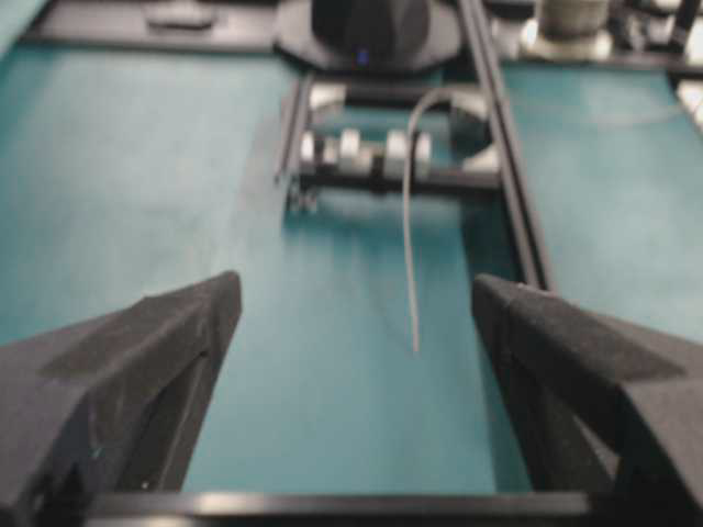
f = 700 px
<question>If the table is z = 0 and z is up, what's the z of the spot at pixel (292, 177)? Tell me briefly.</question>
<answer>The spot at pixel (292, 177) is 3.3 centimetres above the table.</answer>
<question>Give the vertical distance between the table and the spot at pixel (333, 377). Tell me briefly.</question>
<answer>Measured up from the table, the spot at pixel (333, 377) is at 0.0 centimetres.</answer>
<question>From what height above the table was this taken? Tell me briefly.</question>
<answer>The lens's height over the table is 33.5 centimetres.</answer>
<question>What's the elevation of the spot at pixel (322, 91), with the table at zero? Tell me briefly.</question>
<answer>Measured up from the table, the spot at pixel (322, 91) is at 3.3 centimetres.</answer>
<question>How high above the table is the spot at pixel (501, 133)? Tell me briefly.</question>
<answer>Measured up from the table, the spot at pixel (501, 133) is at 3.2 centimetres.</answer>
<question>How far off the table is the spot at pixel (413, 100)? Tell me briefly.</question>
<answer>The spot at pixel (413, 100) is 2.5 centimetres above the table.</answer>
